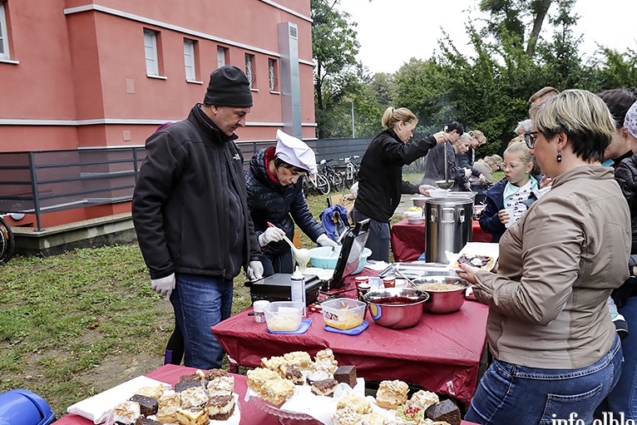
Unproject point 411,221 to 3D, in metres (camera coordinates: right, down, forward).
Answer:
(1.05, 0.10, 5.38)

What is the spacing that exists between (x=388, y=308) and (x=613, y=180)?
108 centimetres

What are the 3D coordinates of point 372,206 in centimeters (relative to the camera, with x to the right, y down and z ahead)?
(52, -6, 451)

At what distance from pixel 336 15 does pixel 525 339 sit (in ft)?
107

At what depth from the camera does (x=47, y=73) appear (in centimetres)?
965

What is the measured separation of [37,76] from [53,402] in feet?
26.8

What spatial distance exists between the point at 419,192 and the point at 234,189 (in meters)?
3.14

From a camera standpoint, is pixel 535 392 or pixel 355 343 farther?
pixel 355 343

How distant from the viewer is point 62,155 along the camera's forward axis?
323 inches

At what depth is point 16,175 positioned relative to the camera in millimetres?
7616

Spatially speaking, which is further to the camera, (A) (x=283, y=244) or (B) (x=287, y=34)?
(B) (x=287, y=34)

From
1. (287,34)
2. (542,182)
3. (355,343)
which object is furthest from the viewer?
(287,34)

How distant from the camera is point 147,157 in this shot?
240 cm

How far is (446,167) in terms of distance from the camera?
640 cm

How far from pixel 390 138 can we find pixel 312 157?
1394mm

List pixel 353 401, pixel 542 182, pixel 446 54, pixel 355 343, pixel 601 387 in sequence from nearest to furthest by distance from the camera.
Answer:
1. pixel 353 401
2. pixel 601 387
3. pixel 355 343
4. pixel 542 182
5. pixel 446 54

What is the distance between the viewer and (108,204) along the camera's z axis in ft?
30.4

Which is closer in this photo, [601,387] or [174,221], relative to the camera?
[601,387]

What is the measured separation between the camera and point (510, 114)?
772 inches

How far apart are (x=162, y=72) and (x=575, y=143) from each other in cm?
1182

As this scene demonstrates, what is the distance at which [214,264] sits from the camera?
8.28 ft

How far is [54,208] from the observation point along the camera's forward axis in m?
8.01

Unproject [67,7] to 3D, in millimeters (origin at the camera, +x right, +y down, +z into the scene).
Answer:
(-5377, -4404, 9961)
